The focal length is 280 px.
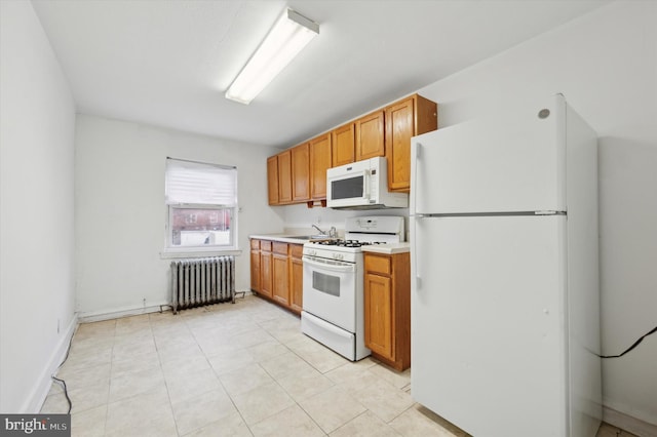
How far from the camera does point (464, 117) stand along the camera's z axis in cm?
238

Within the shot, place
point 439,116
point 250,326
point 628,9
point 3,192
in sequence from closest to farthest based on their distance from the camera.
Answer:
1. point 3,192
2. point 628,9
3. point 439,116
4. point 250,326

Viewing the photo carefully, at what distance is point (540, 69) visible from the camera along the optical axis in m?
1.96

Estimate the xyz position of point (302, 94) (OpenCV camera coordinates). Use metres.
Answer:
(-0.27, -1.25, 2.83)

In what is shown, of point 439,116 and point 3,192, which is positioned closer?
point 3,192

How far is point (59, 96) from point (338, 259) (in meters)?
2.75

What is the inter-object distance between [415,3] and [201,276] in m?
3.74

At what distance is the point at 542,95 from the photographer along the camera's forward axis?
197 centimetres

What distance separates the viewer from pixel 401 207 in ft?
9.36

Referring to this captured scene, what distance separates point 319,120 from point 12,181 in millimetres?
2831

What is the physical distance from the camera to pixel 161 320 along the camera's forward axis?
3.36 metres

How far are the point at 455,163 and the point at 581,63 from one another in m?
1.21

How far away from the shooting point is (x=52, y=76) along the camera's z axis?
2.16 m

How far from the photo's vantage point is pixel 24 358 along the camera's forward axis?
1.58 m

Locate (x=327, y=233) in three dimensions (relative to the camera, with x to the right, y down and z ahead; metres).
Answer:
(-0.01, 0.20, 3.84)

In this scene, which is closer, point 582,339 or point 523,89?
point 582,339

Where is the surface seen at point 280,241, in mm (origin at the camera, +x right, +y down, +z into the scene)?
(-616, 298, 3602)

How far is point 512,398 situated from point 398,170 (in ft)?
5.90

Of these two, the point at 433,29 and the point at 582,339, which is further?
the point at 433,29

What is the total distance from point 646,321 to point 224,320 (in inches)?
139

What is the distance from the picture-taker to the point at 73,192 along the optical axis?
3.14m

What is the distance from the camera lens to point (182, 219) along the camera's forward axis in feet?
13.1

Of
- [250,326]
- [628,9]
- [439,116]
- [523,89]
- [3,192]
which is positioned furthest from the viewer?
[250,326]
